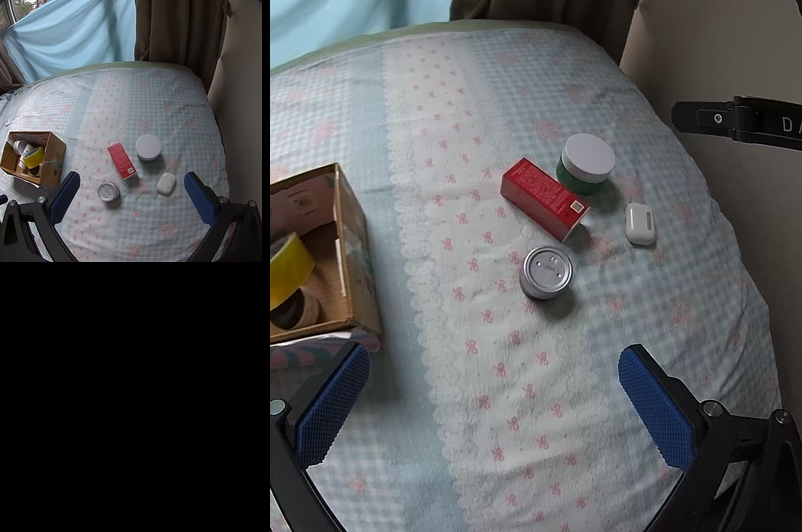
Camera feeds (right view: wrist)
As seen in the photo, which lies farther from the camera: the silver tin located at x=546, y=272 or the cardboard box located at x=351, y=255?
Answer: The silver tin.
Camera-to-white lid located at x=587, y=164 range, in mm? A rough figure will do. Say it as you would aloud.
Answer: Three hundred thirty-seven millimetres.
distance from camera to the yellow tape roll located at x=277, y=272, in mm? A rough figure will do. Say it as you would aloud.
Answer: Two hundred thirty-six millimetres.
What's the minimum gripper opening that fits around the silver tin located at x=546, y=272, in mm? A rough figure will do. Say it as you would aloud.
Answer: Fifty-six millimetres.
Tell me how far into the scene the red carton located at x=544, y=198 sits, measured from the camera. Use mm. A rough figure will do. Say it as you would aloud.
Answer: Three hundred thirty millimetres.
